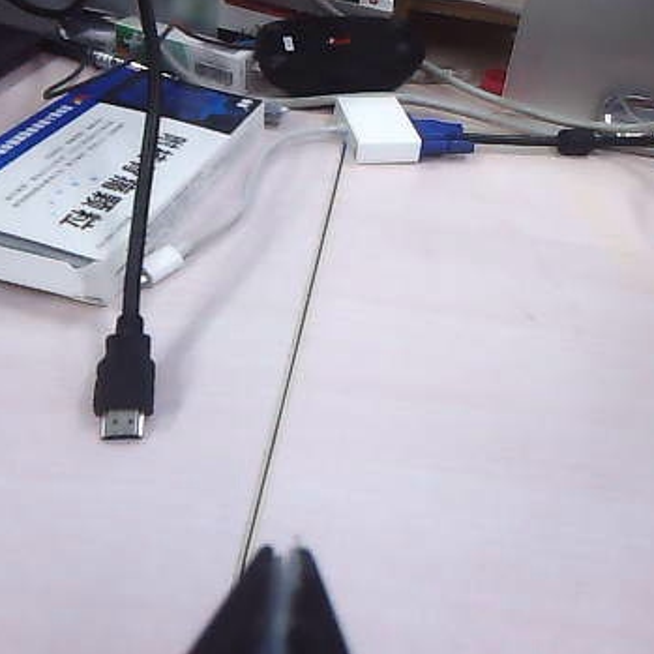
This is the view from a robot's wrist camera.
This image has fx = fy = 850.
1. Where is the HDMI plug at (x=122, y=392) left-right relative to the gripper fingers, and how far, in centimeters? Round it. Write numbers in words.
Left by eight centimetres.
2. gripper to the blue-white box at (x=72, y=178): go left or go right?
Left.
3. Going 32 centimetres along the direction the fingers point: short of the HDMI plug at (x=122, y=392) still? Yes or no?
No.
